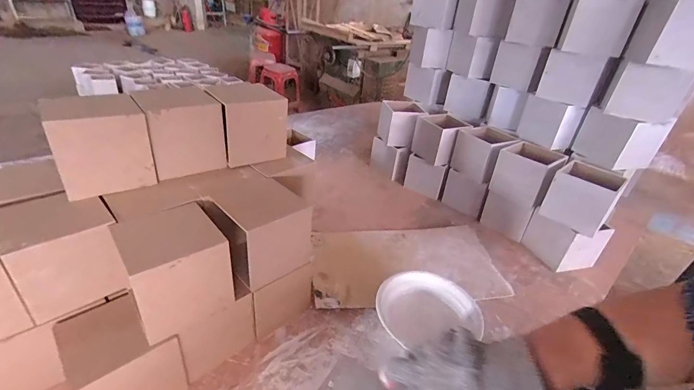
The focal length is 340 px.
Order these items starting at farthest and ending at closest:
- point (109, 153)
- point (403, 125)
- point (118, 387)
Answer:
point (403, 125)
point (109, 153)
point (118, 387)

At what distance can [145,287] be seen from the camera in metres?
0.370

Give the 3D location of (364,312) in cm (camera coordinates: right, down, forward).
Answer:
(3.3, 21.3, 61.1)

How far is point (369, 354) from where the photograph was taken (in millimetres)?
545

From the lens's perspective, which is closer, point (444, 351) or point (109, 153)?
point (444, 351)

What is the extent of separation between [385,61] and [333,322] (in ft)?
8.214

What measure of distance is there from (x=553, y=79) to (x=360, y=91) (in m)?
2.118

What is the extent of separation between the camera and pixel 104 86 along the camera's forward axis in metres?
1.907

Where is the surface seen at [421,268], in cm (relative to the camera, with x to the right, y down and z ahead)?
(16.2, 16.0, 73.1)

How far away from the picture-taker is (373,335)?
1.898ft

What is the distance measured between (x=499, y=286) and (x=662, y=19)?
58.7cm

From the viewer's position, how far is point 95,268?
438 mm

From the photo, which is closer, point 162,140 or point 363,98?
point 162,140

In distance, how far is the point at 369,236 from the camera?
816 mm

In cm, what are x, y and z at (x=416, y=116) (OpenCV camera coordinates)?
(20.3, -22.7, 97.5)

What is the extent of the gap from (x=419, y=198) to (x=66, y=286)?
807mm

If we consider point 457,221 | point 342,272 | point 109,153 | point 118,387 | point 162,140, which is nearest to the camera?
point 118,387

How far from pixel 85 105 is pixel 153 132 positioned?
0.312 ft

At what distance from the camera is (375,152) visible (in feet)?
3.551

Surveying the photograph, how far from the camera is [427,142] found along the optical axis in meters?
0.966

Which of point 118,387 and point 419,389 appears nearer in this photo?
point 419,389

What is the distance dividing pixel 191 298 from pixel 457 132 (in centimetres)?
72.6

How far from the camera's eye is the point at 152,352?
40.9 centimetres
